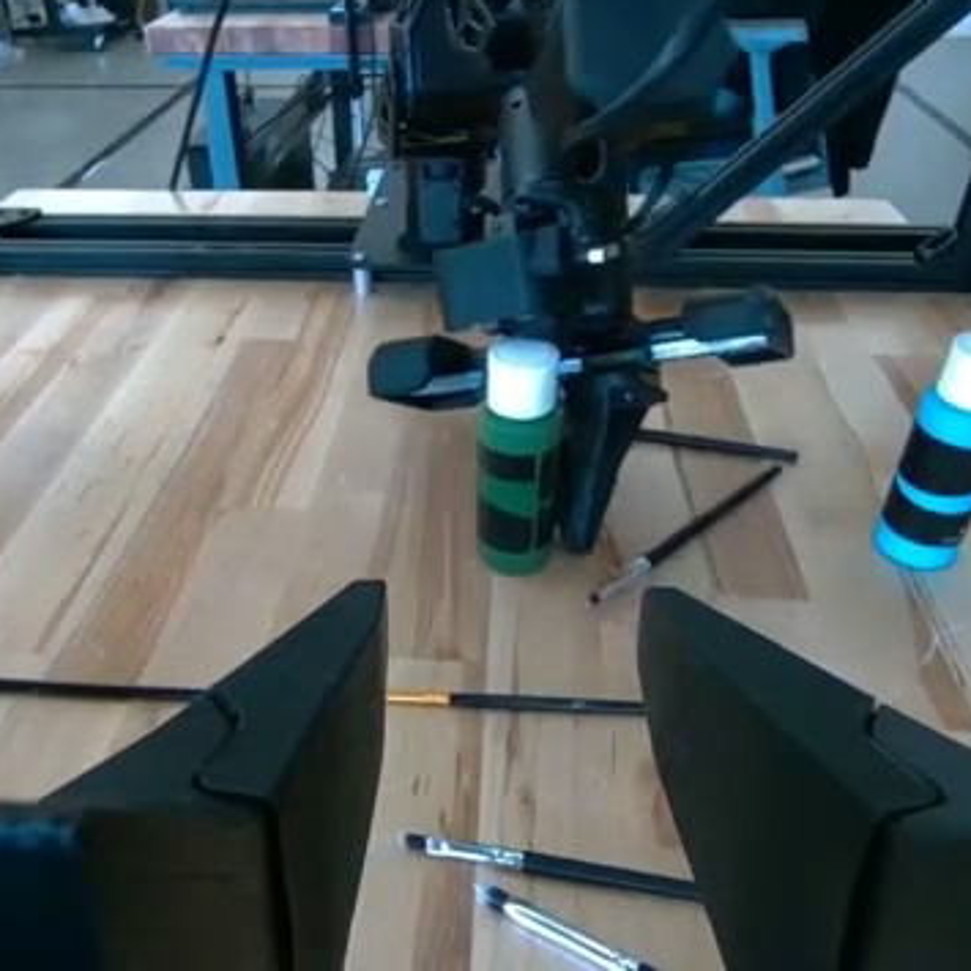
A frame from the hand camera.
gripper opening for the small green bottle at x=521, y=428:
32 millimeters
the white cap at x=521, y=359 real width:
26 millimeters
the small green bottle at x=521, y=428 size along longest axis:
99 millimeters
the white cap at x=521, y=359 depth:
341 millimeters
